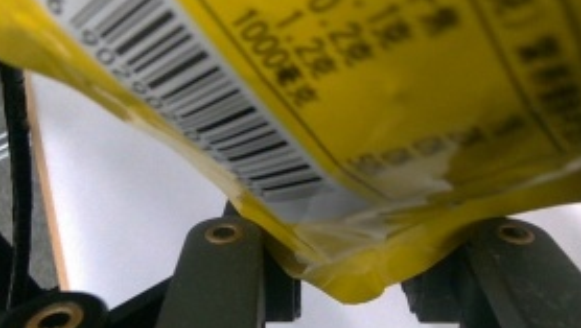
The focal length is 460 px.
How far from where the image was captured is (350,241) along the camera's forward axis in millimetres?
68

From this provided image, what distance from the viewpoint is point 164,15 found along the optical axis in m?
0.040

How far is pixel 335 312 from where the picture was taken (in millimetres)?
147

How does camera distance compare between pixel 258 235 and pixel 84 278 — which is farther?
pixel 84 278

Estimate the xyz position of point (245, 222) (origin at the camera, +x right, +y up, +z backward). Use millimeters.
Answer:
(-7, -10, -77)

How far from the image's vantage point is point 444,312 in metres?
0.081

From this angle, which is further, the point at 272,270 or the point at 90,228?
the point at 90,228

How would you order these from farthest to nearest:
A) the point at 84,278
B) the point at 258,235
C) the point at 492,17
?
1. the point at 84,278
2. the point at 258,235
3. the point at 492,17

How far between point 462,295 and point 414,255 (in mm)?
10

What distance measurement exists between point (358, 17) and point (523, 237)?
0.162 feet

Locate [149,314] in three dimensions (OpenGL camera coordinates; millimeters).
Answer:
(-21, -22, -68)

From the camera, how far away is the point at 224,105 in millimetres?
47

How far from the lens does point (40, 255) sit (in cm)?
97.7

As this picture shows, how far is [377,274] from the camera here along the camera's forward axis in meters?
0.074

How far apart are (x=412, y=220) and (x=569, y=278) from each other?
0.074 feet

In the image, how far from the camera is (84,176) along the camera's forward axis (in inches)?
7.66

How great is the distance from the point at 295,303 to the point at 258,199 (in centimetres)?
3.1

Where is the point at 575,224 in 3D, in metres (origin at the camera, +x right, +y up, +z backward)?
(0.094, -0.020, -0.147)

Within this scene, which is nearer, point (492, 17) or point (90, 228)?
point (492, 17)

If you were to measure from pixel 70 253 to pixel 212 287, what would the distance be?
0.446 ft

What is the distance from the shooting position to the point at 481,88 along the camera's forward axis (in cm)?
5.0

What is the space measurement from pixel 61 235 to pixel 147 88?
0.517 ft

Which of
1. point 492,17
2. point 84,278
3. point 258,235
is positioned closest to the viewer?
point 492,17
